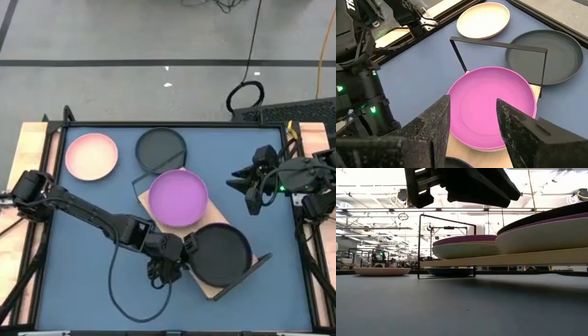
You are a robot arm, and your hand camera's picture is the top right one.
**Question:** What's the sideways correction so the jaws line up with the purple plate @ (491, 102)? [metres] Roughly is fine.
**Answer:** right by 0.07m

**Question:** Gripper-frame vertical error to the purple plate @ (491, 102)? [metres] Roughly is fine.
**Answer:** down by 0.15m

